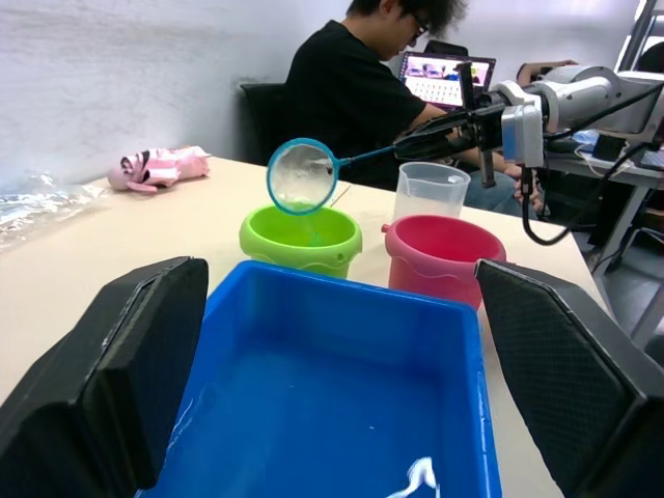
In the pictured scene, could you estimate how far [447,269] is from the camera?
0.37 meters

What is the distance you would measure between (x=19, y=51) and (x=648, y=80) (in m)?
0.86

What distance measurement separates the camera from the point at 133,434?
0.06 meters

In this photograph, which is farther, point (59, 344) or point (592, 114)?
point (592, 114)

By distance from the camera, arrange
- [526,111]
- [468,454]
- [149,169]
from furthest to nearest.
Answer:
[149,169] > [526,111] > [468,454]

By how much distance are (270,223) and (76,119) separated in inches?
20.97

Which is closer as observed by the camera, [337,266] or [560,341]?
[560,341]

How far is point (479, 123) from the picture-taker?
1.234ft

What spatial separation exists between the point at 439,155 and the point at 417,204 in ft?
0.62

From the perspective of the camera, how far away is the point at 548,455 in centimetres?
7.2

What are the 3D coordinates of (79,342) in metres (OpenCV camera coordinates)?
(-0.037, 0.014, 0.061)

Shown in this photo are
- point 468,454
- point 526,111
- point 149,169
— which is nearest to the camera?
point 468,454

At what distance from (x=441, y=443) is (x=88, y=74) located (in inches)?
33.06

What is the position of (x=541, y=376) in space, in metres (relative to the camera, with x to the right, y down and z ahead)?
(0.039, 0.023, 0.072)

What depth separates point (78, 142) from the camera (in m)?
0.76

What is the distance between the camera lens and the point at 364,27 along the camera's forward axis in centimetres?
96.2

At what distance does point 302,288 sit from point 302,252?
45 millimetres

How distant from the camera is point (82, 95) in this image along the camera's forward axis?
74.8 cm

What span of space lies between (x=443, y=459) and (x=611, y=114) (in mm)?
378

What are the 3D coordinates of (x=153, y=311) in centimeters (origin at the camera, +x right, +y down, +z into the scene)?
(-2.9, 1.1, 6.8)

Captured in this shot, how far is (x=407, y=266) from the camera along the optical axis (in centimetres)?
38.8

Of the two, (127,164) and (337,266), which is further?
(127,164)

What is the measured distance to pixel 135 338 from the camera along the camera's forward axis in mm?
62
